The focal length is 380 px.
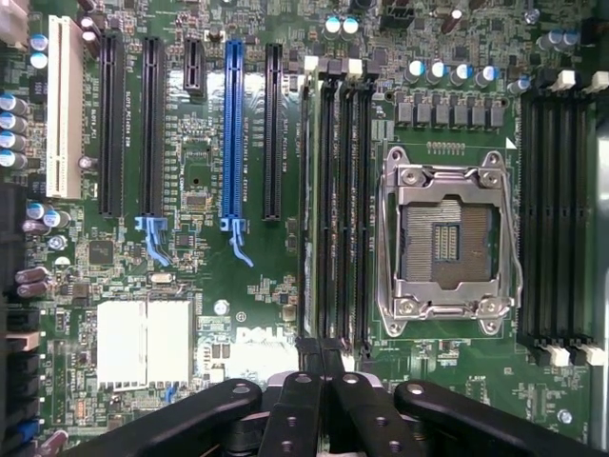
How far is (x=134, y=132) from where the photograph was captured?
19.3 centimetres

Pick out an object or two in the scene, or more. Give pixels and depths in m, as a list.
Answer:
- ram (304,210): 0.200 m
- CPU socket (446,243): 0.205 m

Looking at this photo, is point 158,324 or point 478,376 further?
point 478,376

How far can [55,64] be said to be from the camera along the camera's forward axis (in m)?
0.18

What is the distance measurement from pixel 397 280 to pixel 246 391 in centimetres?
12.3

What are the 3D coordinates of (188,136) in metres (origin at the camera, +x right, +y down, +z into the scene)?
(-0.060, -0.050, 0.195)

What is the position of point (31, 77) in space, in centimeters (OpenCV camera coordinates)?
(-13.6, -7.7, 18.5)

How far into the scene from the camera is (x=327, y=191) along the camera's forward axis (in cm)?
20.0

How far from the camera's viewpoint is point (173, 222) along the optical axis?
19.5 cm

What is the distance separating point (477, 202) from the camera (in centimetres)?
20.2

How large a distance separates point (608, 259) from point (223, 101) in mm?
231

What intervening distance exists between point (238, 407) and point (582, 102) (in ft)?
0.78

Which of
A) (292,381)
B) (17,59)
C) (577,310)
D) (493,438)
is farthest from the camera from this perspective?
(577,310)

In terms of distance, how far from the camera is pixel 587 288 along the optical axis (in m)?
0.21

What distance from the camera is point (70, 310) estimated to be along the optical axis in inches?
7.48

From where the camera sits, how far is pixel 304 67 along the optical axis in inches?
7.88

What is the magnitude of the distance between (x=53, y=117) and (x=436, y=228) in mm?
201
